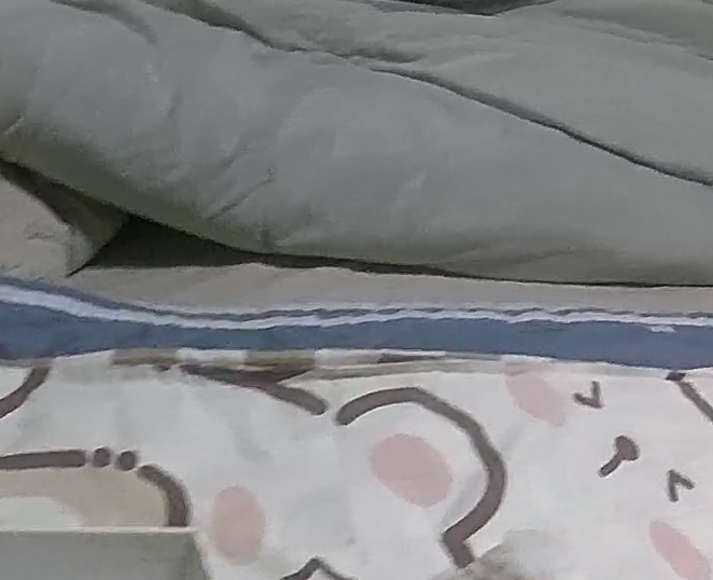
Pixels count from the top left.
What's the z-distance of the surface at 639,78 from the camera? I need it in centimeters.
Looks like 81.2cm.
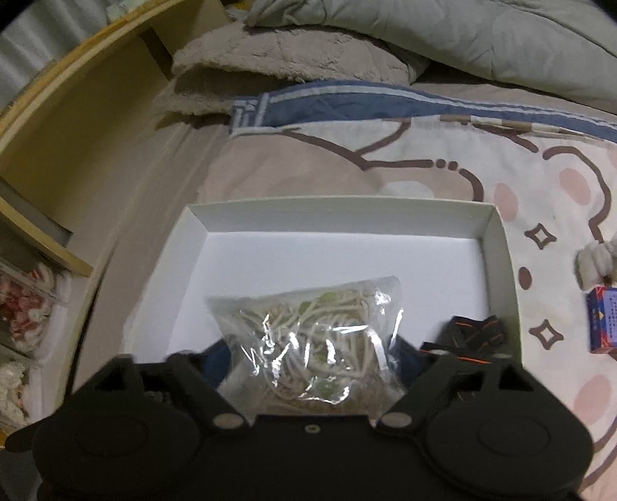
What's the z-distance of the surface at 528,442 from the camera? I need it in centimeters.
Looks like 3.9cm.
